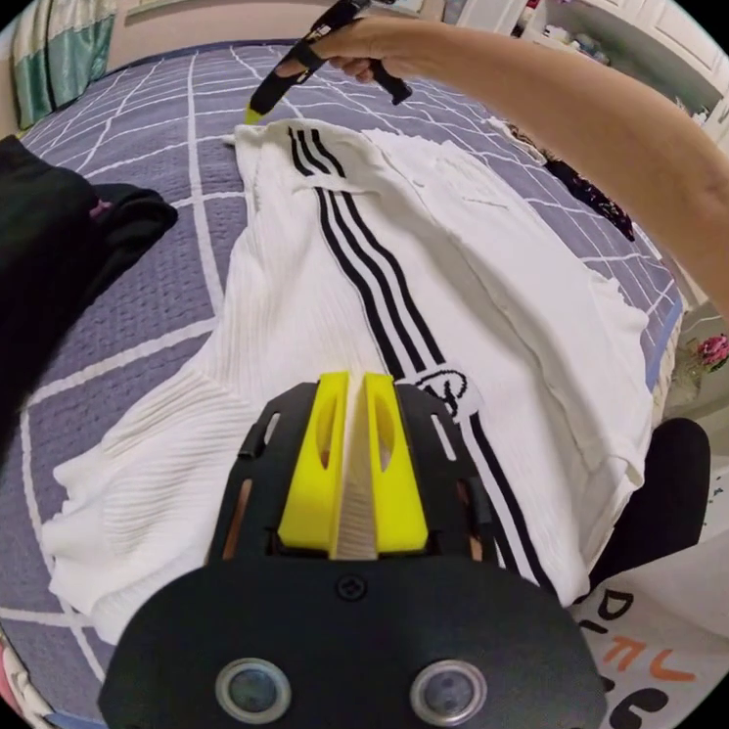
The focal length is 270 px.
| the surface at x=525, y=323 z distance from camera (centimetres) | 25 |
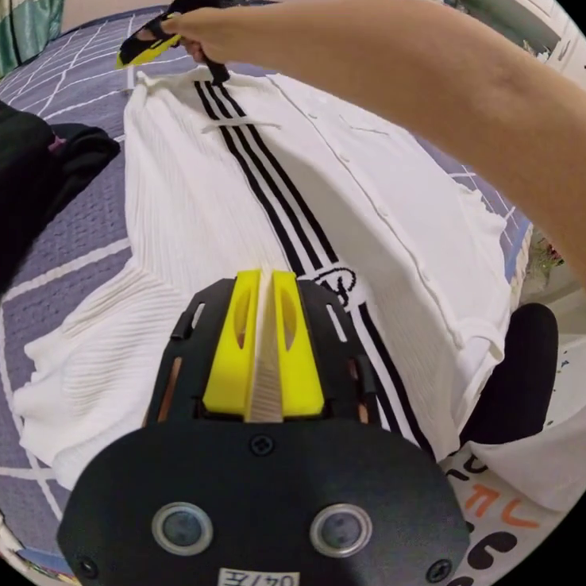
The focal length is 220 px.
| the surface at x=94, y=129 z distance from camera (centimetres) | 13 |
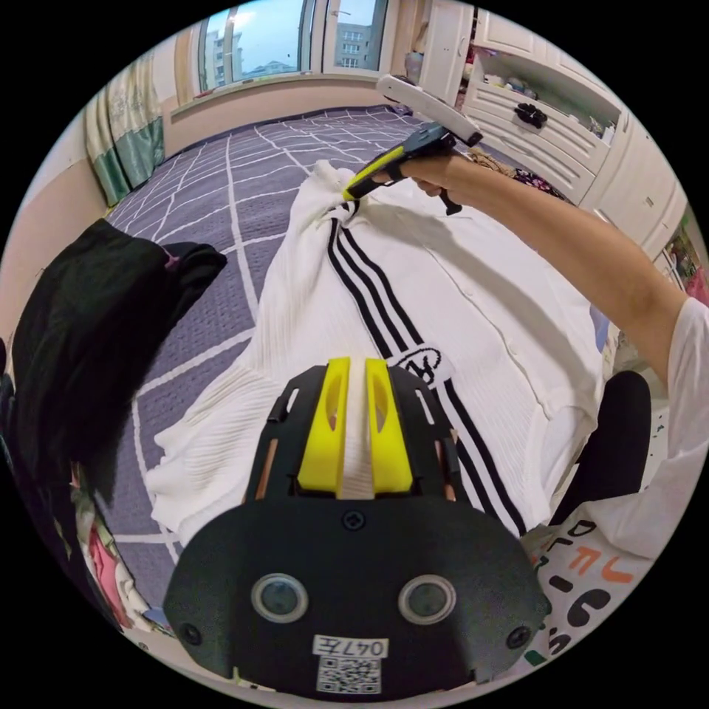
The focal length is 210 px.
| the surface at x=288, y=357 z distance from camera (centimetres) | 17 |
